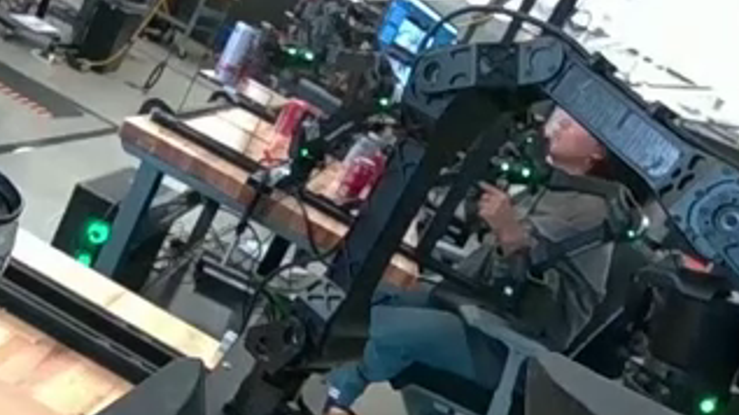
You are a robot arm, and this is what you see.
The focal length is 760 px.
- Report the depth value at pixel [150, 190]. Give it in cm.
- I'd estimate 182.5 centimeters.
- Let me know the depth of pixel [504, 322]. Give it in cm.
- Depth: 197.9 centimeters.
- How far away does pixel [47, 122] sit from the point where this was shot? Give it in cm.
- 421.8 centimeters or so.
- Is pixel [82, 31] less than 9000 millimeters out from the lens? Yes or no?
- yes
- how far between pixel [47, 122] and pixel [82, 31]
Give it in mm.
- I'd say 1448 millimeters.
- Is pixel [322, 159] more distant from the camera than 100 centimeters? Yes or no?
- yes
